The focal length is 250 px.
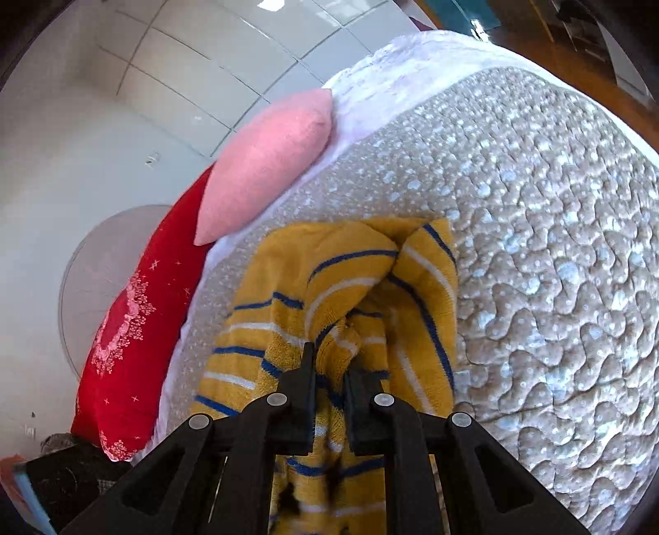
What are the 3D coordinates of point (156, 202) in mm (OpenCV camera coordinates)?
(-1282, -617, 1547)

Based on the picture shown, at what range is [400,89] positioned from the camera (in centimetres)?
38.1

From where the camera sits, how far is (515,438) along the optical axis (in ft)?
0.279

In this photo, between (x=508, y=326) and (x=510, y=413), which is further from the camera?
(x=508, y=326)

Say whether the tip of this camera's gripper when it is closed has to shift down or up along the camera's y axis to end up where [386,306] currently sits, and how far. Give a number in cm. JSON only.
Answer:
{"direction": "up", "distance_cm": 2.2}

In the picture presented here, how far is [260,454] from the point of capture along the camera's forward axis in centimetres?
5.3

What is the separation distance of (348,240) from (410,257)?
0.044m

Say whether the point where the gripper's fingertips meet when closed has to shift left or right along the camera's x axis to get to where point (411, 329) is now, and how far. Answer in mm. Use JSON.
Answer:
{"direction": "right", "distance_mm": 49}

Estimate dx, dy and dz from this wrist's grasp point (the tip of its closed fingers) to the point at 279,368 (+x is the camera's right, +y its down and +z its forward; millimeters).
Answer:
(-29, 15, 16)

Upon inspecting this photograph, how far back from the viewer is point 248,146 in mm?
403

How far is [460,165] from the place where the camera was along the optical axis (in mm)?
195

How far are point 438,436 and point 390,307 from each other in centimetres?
9.4

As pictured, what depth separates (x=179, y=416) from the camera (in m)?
0.399

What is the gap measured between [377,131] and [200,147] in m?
2.213

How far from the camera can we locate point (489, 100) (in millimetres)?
191

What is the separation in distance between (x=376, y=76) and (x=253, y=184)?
1.616ft

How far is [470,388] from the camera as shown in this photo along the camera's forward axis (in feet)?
0.393

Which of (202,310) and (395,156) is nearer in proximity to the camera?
(395,156)

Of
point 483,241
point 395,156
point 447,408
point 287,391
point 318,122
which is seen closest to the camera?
point 287,391

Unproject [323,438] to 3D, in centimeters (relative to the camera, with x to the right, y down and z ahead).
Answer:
(-0.1, 7.0, 10.0)

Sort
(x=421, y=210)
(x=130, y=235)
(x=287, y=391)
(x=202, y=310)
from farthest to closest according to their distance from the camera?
(x=130, y=235) > (x=202, y=310) > (x=421, y=210) > (x=287, y=391)

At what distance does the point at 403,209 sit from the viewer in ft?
0.754

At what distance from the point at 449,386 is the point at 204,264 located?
76.6 cm

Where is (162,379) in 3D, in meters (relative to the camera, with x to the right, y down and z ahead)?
(-0.447, 0.265, 0.558)

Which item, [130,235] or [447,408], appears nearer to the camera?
[447,408]

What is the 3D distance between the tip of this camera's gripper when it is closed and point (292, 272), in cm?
9.2

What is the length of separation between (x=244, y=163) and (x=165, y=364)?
0.551 metres
